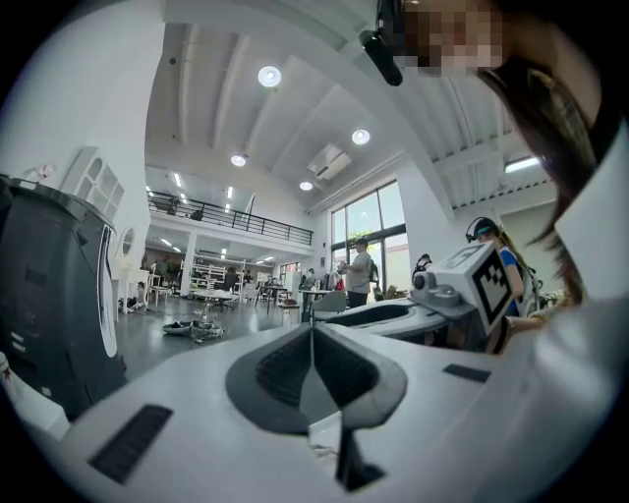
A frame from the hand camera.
Question: Which is farther away in this picture, the surface at x=263, y=155 or the surface at x=392, y=194?
Answer: surface at x=263, y=155

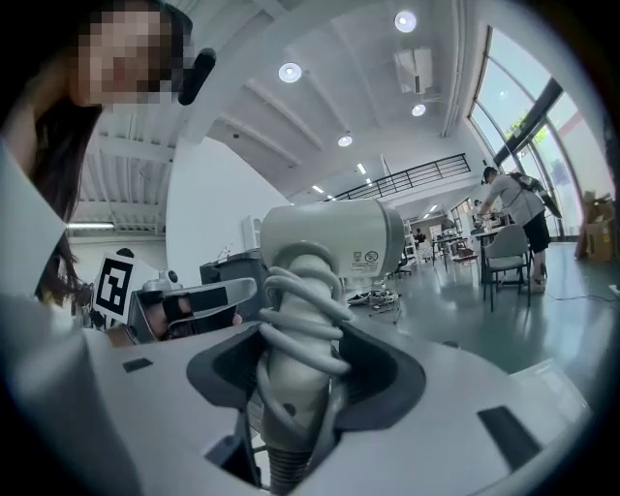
Question: Which is farther away in this picture, the surface at x=333, y=121 or the surface at x=302, y=175?
Answer: surface at x=302, y=175

